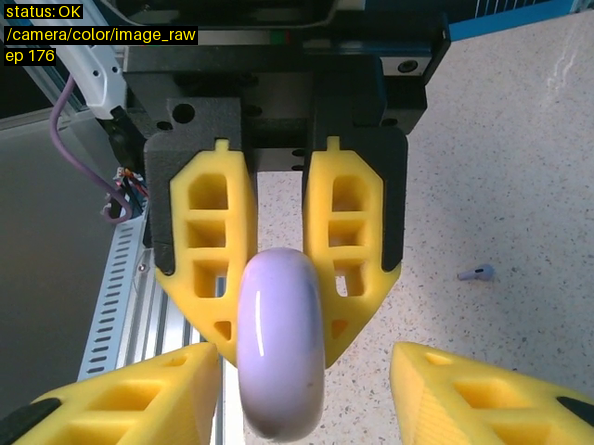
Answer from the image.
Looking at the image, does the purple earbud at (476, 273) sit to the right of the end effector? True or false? True.
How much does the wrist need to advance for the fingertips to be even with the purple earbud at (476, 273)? Roughly 22.5 cm.
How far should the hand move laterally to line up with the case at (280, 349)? Left 0.5 cm.
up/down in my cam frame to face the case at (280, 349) Up.
